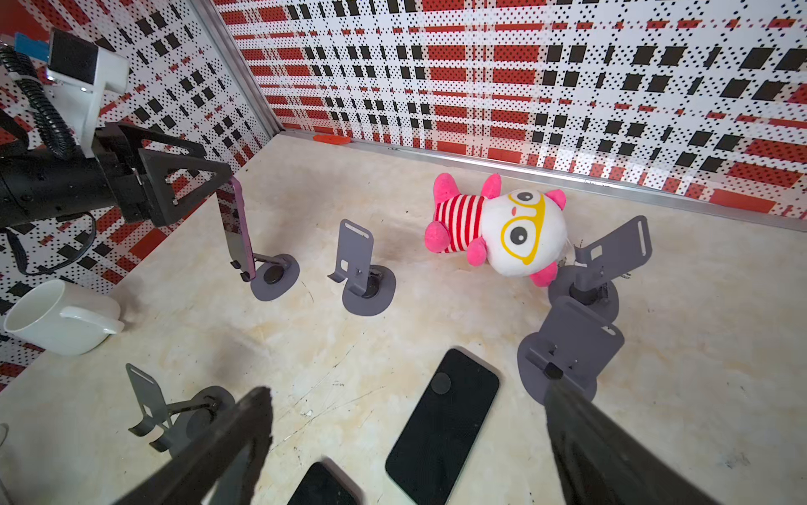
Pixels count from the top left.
Give the depth of the plush toy at [503, 228] relative to the camera.
368 mm

Measure the sideways offset of the plush toy at [503, 228] from the jaws.
127 mm to the right

